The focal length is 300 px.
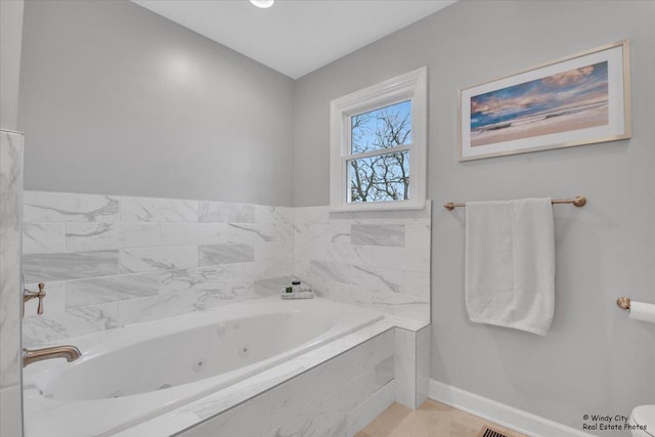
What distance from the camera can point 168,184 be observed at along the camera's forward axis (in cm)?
211

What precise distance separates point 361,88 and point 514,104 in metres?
1.15

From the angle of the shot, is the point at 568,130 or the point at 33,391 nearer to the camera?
the point at 33,391

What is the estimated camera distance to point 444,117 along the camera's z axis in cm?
201

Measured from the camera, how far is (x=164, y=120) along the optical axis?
2090mm

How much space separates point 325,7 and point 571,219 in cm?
194

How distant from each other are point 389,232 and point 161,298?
165 centimetres

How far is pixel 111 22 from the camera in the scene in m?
1.87

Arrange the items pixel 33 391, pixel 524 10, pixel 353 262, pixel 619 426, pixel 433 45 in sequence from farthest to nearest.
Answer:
1. pixel 353 262
2. pixel 433 45
3. pixel 524 10
4. pixel 619 426
5. pixel 33 391

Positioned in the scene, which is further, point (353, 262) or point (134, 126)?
point (353, 262)

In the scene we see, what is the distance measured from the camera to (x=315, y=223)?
2787 millimetres

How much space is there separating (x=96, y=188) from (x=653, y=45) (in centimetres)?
294

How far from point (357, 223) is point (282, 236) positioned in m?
0.78

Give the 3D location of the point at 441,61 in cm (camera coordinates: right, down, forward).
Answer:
(76, -105, 204)

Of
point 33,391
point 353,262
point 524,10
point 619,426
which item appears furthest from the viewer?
point 353,262

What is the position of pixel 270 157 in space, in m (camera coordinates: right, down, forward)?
(-0.52, -0.56, 2.78)

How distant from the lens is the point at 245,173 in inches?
101

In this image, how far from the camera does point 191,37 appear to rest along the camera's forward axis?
225 cm

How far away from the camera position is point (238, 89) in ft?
8.32

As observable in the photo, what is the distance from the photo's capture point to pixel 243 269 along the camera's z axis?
8.25 feet

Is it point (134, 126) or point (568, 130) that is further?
point (134, 126)

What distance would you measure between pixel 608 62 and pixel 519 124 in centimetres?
43

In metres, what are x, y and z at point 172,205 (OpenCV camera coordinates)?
(-1.08, -0.09, 2.12)
